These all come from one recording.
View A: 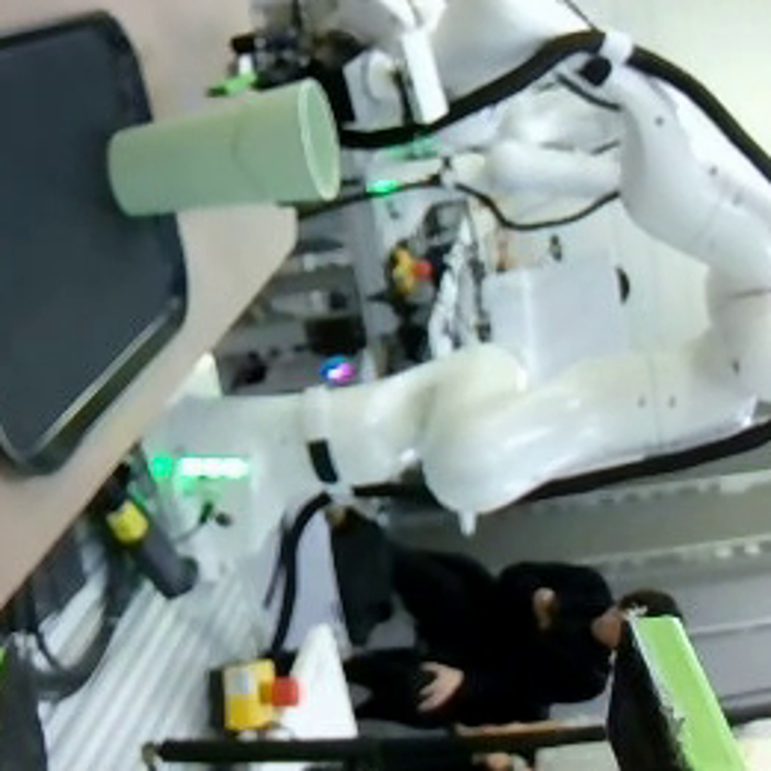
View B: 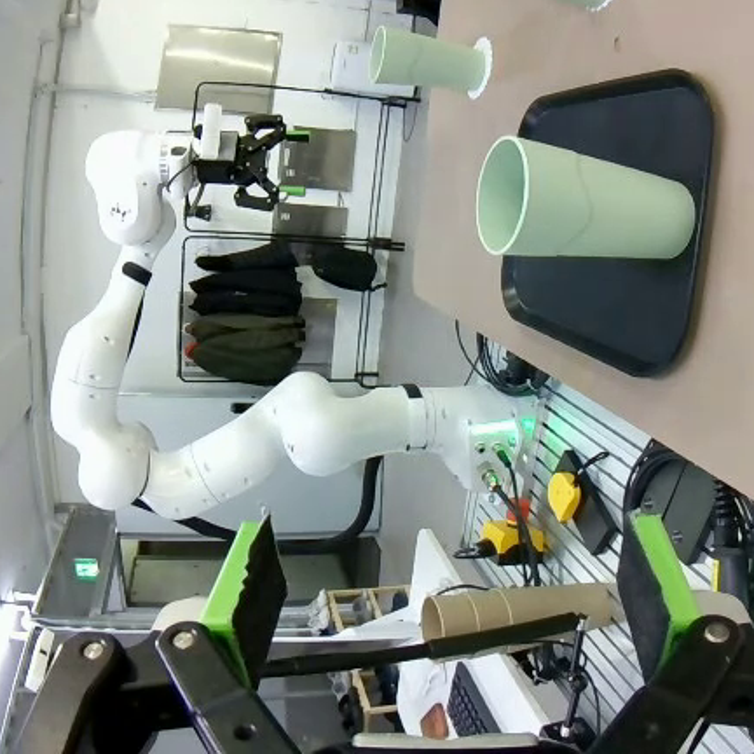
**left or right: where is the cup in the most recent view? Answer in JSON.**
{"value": "right"}

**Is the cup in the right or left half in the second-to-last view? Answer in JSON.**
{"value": "left"}

